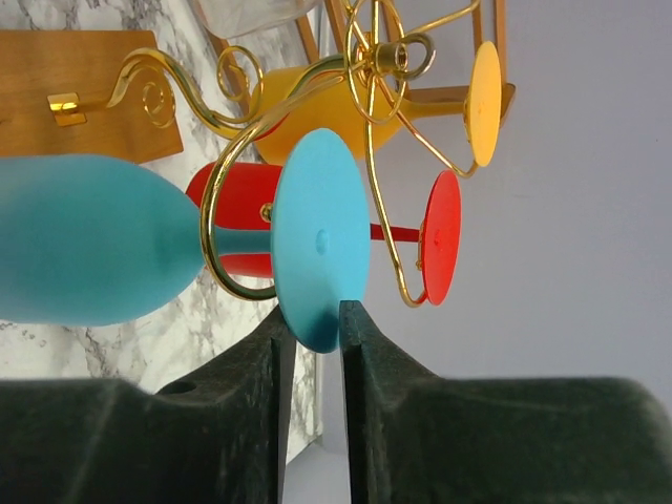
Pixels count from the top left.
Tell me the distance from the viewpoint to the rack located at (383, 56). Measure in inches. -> 7.2
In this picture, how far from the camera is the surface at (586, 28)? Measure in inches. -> 19.7
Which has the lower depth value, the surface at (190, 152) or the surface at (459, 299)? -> surface at (190, 152)
